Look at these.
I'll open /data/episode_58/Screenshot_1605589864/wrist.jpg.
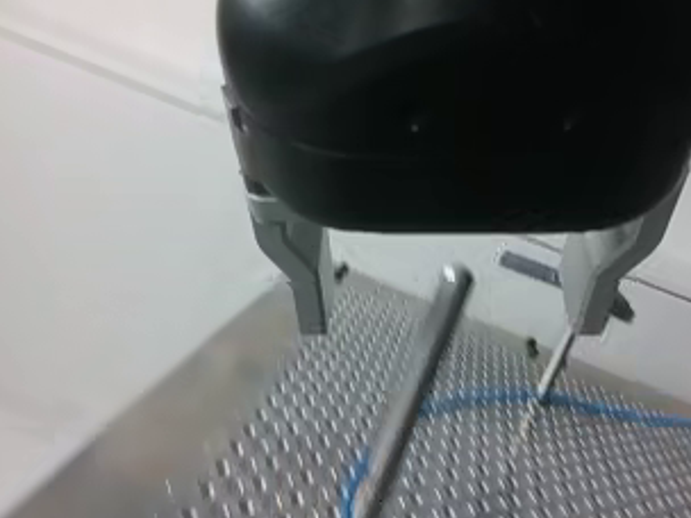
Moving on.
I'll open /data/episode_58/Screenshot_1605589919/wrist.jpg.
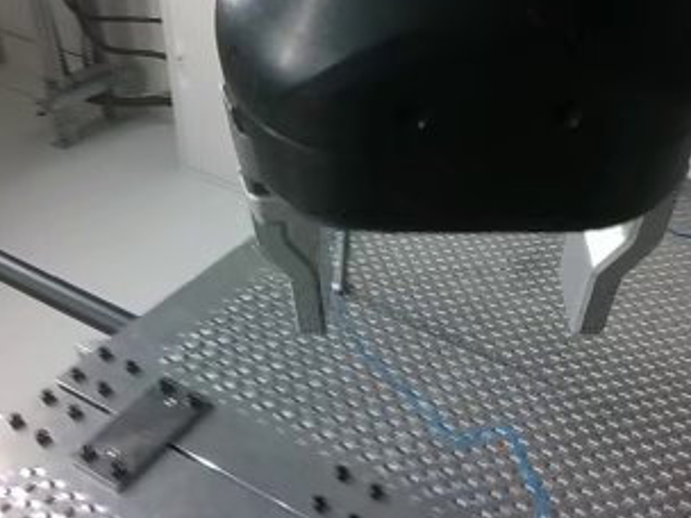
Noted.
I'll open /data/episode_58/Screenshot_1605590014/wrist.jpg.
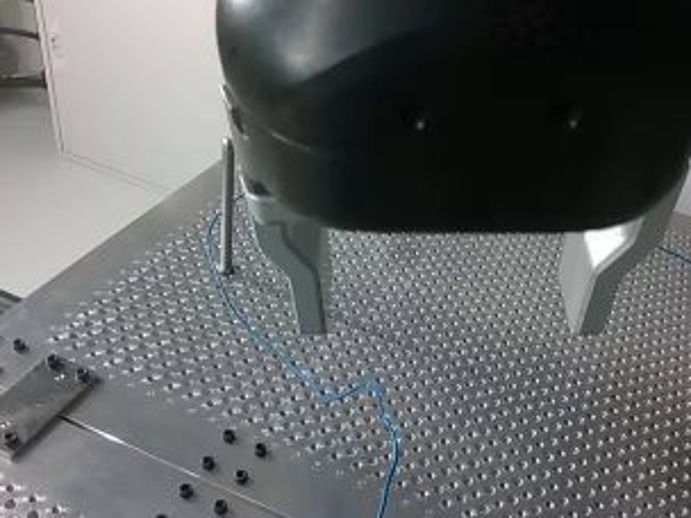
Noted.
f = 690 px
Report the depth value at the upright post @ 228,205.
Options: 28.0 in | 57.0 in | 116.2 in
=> 28.0 in
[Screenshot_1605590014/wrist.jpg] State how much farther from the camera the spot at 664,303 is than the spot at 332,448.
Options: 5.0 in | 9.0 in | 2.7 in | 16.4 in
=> 9.0 in
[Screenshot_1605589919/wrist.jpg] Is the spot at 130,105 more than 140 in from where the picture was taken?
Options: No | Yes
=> No
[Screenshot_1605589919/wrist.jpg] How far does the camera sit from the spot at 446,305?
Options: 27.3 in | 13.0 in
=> 27.3 in
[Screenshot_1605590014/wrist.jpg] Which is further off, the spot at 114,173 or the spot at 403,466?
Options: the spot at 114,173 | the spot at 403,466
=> the spot at 114,173
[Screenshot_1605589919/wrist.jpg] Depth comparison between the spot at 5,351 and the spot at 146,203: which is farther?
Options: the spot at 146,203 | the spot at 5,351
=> the spot at 146,203
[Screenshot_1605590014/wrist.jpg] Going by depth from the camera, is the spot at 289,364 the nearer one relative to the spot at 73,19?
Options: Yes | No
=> Yes
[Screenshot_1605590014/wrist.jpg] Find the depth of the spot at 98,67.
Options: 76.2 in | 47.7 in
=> 76.2 in
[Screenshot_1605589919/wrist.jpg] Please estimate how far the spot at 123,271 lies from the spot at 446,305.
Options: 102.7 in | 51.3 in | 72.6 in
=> 51.3 in
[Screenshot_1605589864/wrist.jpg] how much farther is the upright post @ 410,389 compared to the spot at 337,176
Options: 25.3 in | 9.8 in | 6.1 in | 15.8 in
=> 6.1 in
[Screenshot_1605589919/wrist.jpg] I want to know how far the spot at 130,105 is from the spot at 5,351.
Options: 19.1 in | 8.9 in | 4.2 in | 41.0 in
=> 41.0 in
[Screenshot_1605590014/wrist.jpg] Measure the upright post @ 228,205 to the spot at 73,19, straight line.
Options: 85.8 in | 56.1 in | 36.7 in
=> 56.1 in
